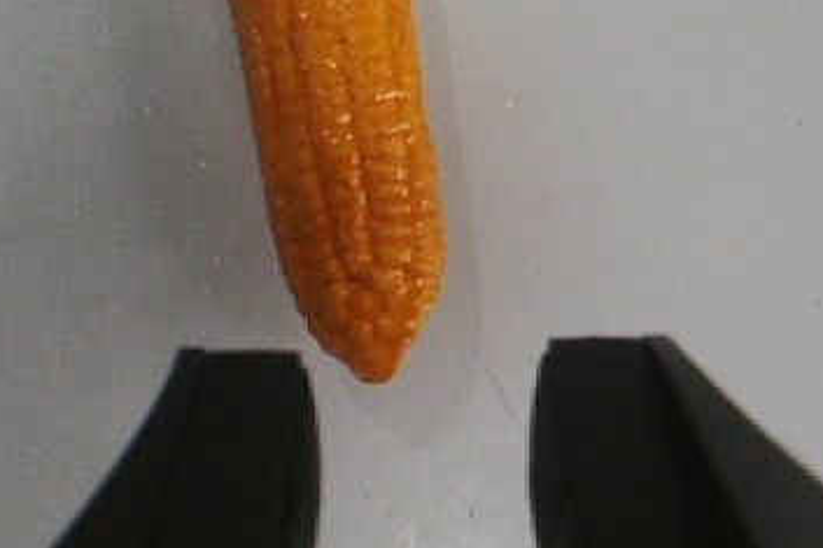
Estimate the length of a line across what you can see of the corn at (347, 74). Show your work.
Real size: about 3.7 cm
Opposite edges: (249, 95), (416, 61)
Apparent size = sqrt((416 - 249)^2 + (95 - 61)^2) = 170 px
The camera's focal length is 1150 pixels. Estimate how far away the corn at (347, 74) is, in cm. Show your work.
Depth = focal length * real size / apparent size = 1150 * 3.7 / 170 = 25.0 cm
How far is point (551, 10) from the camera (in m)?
0.293
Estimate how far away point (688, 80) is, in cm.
29.1
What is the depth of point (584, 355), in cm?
10.7
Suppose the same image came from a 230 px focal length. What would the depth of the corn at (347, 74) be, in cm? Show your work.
Depth = focal length * real size / apparent size = 230 * 3.7 / 170 = 5.0 cm
